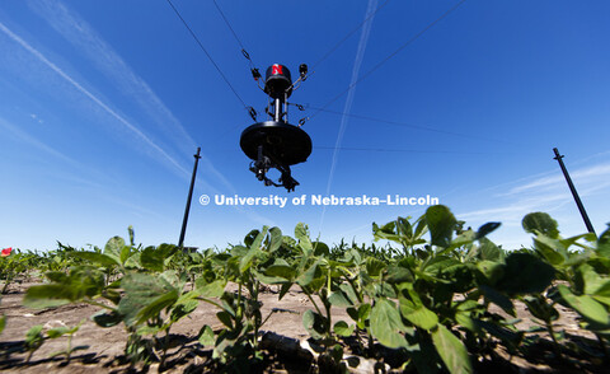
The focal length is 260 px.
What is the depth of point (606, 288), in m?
0.588
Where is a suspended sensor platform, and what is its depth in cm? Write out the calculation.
Position in the image: (276, 132)
Edge pixels: (273, 185), (280, 65)
Size in pixels = sqrt((280 - 273)^2 + (185 - 65)^2) = 120 px
True size ≈ 120.0 cm
Distance from the camera = focal length * true size / size in pixels = 260 * 120.0 / 120 = 260.0 cm
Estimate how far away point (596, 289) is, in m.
0.592
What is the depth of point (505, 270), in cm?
59.0
